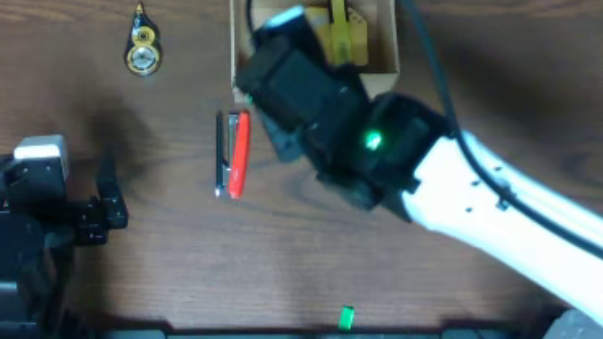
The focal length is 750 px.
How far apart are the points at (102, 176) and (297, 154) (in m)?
0.195
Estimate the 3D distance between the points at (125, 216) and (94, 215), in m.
0.049
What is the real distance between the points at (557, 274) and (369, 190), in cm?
13.1
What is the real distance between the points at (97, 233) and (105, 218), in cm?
2.1
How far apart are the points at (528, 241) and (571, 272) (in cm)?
2.9
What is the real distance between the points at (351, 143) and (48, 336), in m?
0.312
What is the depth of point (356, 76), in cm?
68.6
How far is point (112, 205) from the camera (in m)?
0.738
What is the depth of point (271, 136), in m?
0.684
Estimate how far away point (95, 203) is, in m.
0.711
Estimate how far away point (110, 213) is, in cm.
74.7
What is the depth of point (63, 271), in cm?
67.8
